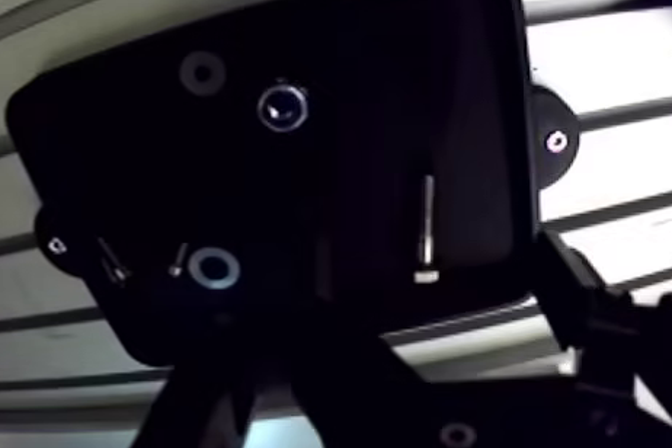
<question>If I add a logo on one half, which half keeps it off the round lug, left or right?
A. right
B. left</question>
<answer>B</answer>
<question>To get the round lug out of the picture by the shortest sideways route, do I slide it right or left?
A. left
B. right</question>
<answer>B</answer>
